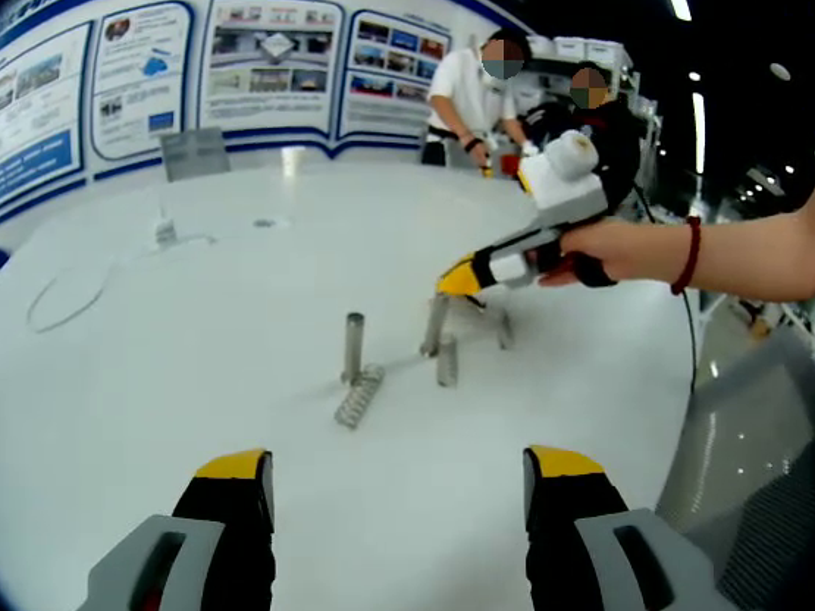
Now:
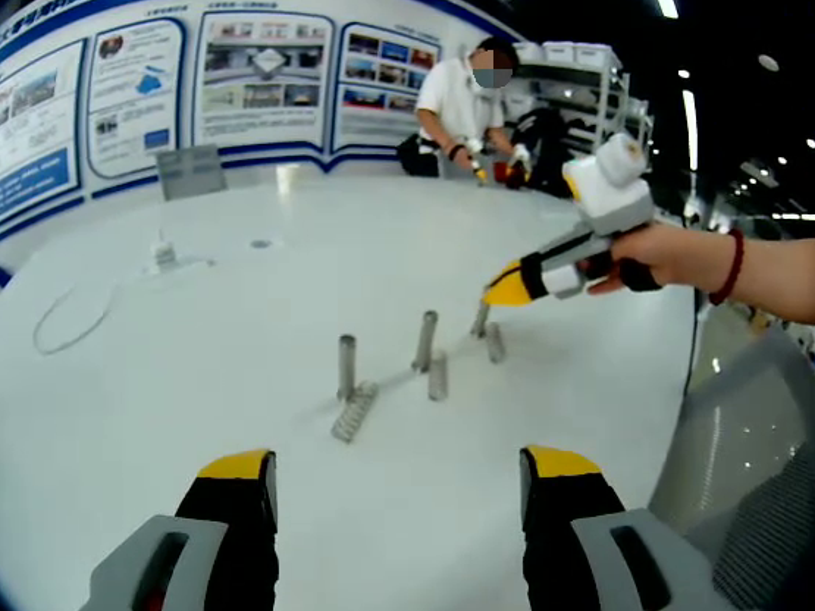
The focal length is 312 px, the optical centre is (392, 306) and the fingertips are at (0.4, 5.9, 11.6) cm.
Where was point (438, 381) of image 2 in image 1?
[447, 366]
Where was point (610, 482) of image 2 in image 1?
[613, 482]
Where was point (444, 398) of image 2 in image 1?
[453, 384]
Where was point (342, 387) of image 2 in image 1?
[347, 369]
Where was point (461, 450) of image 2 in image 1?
[470, 439]
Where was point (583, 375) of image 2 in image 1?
[593, 367]
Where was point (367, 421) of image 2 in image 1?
[372, 406]
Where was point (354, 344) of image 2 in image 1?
[362, 322]
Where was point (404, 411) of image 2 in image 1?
[411, 397]
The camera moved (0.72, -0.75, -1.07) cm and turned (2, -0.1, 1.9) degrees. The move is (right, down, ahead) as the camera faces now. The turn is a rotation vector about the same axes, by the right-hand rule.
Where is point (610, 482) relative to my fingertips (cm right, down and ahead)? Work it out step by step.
In image 1: (613, 482)
Lens distortion: too large to triangulate
Depth by eye ≈ 17.1 cm
Right of the camera ≈ 17.0 cm
Down from the camera ≈ 13.8 cm
Offset = (right, down, depth) - fingertips = (17.0, 13.8, 17.1) - (0.4, 5.9, 11.6) = (16.6, 7.9, 5.5) cm
Is that point where the fingertips would close? no
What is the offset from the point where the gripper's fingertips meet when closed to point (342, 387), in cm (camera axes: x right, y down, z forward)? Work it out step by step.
In image 1: (347, 369)
Lens distortion: small
Corrected for the turn = (347, 369) rotated by (-2, 0.1, -1.9) degrees = (350, 382)
Shift in x = 350 - 342 = 8 px, too small to triangulate
Depth by eye ≈ 22.8 cm
Right of the camera ≈ -3.8 cm
Down from the camera ≈ 6.1 cm
Offset = (right, down, depth) - fingertips = (-3.8, 6.1, 22.8) - (0.4, 5.9, 11.6) = (-4.2, 0.2, 11.2) cm
Is that point where the fingertips would close? no
